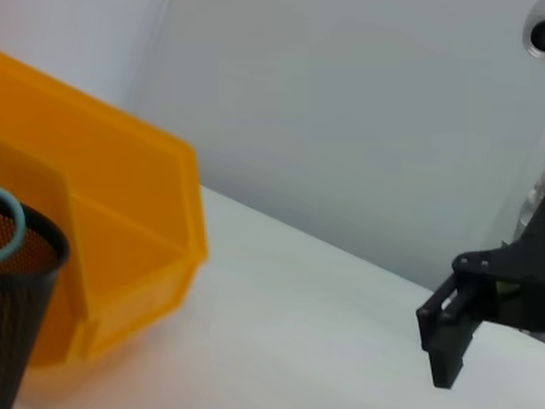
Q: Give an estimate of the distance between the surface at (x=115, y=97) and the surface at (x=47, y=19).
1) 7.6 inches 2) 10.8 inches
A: 1) 7.6 inches
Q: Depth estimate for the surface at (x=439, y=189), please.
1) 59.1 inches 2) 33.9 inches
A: 2) 33.9 inches
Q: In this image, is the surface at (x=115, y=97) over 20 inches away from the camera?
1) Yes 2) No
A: 1) Yes
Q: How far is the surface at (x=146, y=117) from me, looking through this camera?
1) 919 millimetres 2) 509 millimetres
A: 1) 919 millimetres
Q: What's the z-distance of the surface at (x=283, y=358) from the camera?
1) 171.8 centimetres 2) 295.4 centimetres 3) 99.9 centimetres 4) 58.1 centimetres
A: 4) 58.1 centimetres
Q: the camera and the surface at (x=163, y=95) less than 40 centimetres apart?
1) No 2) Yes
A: 1) No
